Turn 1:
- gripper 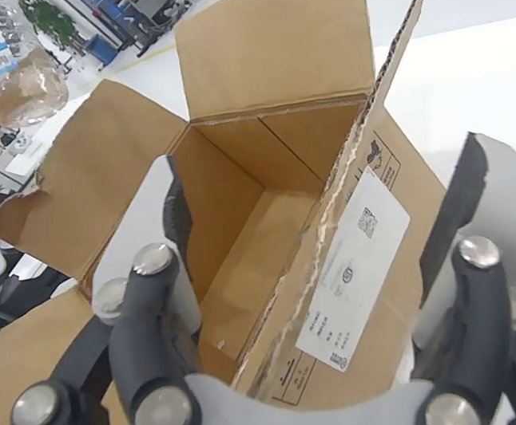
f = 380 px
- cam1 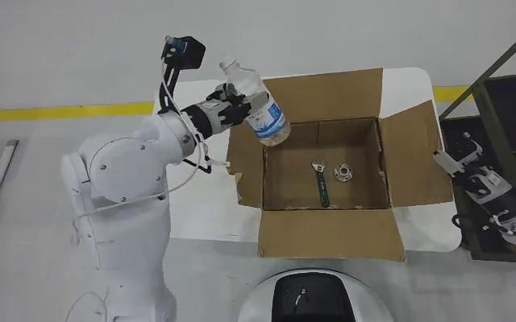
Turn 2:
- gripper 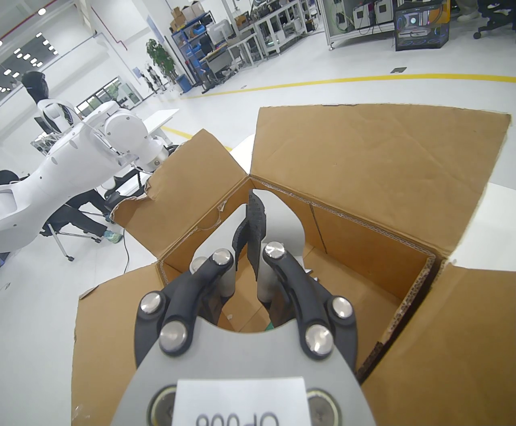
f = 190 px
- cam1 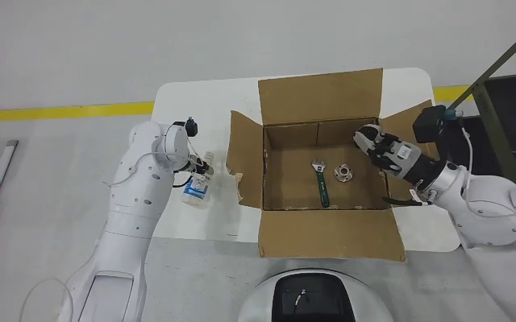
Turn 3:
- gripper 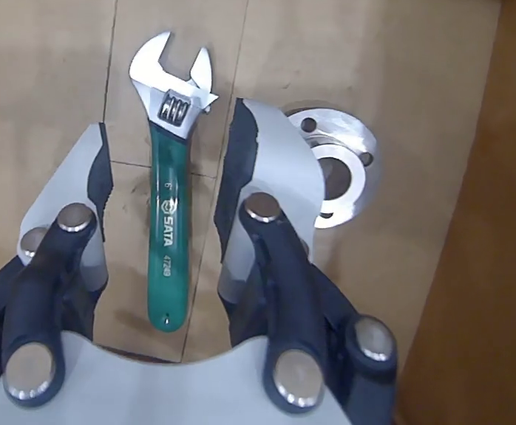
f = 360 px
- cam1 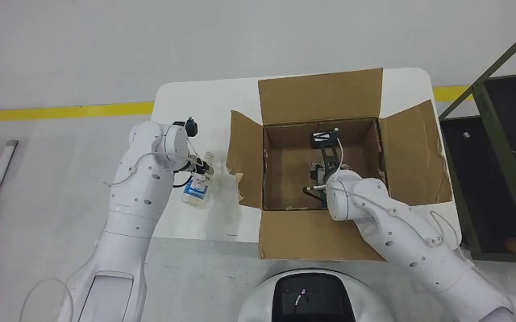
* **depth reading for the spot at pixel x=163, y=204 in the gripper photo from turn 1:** 4.3 inches
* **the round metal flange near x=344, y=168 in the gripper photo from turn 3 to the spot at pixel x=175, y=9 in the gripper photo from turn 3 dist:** 4.0 inches
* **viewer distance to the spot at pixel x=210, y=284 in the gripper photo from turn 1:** 21.9 inches
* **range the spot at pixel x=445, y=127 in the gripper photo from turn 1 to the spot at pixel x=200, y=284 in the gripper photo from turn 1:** 14.7 inches
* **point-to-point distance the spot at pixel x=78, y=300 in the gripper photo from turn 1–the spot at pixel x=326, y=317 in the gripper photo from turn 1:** 10.9 inches
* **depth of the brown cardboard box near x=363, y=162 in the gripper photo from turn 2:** 8.0 inches
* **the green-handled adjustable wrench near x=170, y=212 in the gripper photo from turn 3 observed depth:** 6.8 inches
